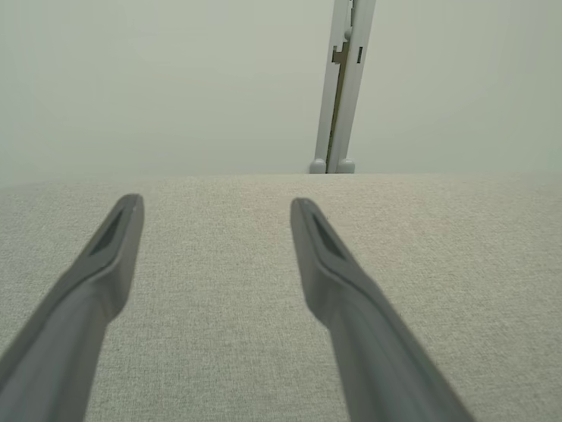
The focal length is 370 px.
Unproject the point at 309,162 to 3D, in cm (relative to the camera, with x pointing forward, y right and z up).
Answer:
(93.8, 7.0, 12.0)

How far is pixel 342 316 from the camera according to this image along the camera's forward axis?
0.081m

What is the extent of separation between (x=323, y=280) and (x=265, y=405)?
0.597ft

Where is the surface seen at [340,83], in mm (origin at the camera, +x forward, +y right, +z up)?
(870, 134, 293)

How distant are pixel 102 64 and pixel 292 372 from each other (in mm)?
727

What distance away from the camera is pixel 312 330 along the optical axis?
0.285 metres

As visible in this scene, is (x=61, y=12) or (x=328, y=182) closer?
(x=328, y=182)

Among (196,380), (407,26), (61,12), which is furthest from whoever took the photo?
(407,26)

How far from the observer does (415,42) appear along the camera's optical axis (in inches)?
33.24

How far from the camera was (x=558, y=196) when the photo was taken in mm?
542

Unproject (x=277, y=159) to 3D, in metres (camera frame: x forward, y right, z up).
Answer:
(0.919, -0.007, 0.126)

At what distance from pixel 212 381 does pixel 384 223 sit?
0.845 ft

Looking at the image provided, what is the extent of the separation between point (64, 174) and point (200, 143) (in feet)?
1.119

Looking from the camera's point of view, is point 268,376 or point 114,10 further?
point 114,10

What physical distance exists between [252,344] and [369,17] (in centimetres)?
75.8

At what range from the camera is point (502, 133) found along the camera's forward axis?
0.997 meters

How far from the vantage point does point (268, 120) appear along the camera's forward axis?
2.831 feet

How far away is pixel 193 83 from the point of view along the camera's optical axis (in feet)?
2.561

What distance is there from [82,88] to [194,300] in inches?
25.87

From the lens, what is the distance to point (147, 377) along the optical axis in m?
0.235

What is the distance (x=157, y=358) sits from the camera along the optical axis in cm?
24.7

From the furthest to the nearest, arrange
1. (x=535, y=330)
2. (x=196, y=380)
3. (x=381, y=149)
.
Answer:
(x=381, y=149) → (x=535, y=330) → (x=196, y=380)
